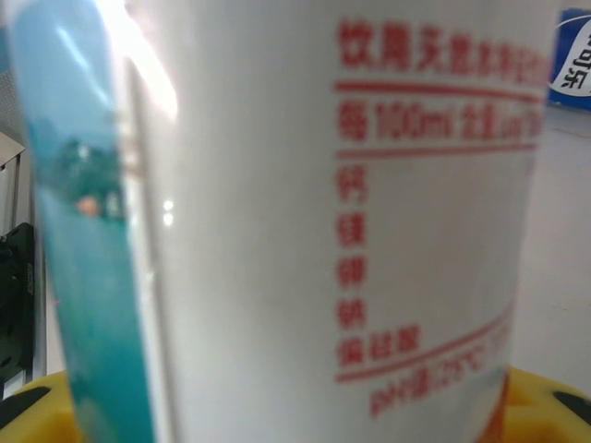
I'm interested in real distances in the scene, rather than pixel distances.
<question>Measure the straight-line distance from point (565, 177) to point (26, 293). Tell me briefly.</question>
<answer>I get 465 mm.</answer>
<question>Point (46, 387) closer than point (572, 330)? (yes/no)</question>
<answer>Yes</answer>
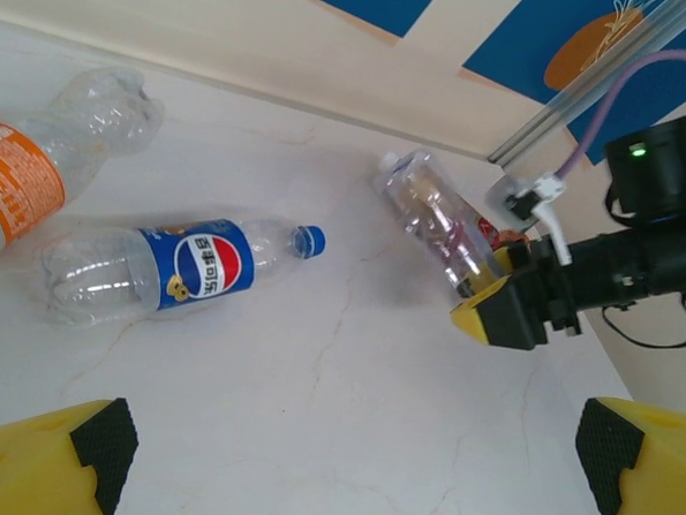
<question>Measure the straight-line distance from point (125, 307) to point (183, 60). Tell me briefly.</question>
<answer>I get 342 mm.</answer>
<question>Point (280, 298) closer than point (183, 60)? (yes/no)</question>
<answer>Yes</answer>
